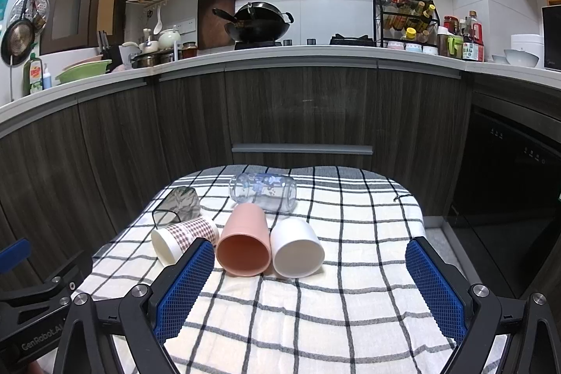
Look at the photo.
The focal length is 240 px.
[request] Does `assert z(the patterned paper cup at (170, 241)) >= z(the handle at (218, 13))` pass, with z the distance along the camera's optical axis?
[reply] No.
[request] If the picture were flipped upside down, would the handle at (218, 13) be above the patterned paper cup at (170, 241)?
[reply] No.
[request] If the lens is focused on the white cup at (298, 255), should I tell the photographer to turn the focus nearer or farther to sharpen the handle at (218, 13)?
[reply] Farther.
